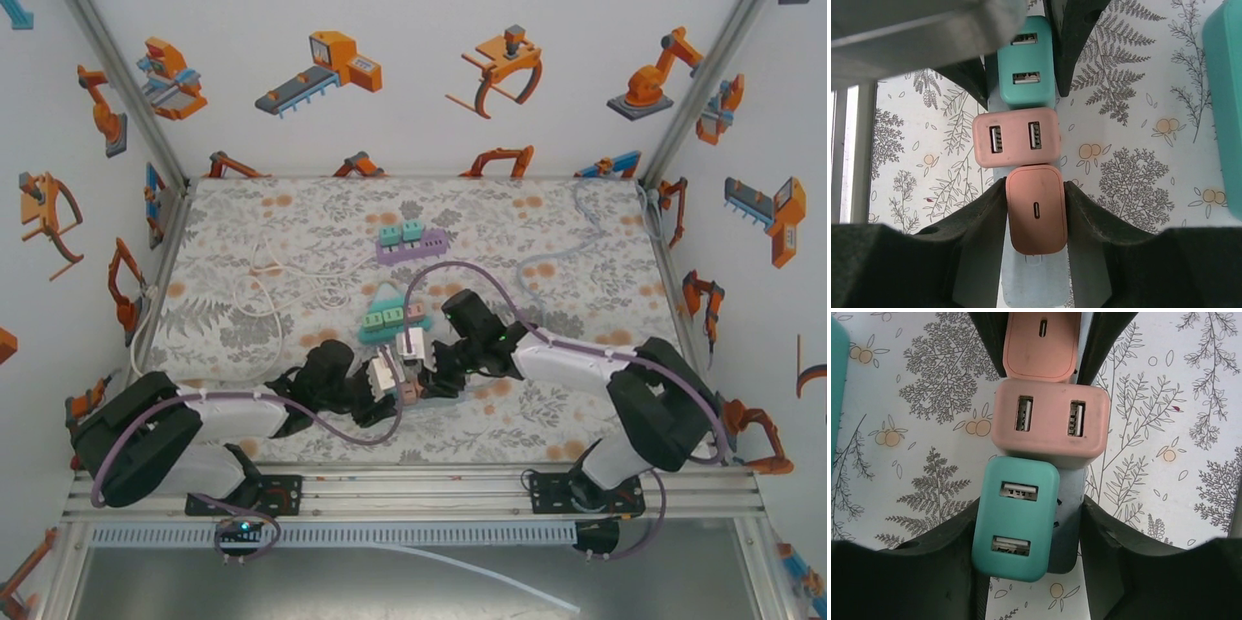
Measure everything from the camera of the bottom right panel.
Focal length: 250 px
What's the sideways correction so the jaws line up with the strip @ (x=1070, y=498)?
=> right: 1.6 centimeters
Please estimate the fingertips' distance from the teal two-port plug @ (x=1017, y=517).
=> 6.8 centimeters
